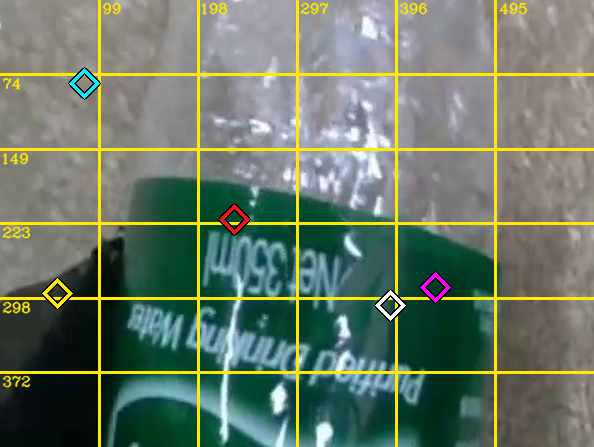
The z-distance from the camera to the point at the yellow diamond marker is 97 millimeters.
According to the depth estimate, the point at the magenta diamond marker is 85 millimeters from the camera.
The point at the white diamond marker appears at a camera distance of 83 millimeters.
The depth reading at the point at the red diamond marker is 84 millimeters.
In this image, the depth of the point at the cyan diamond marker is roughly 148 millimeters.
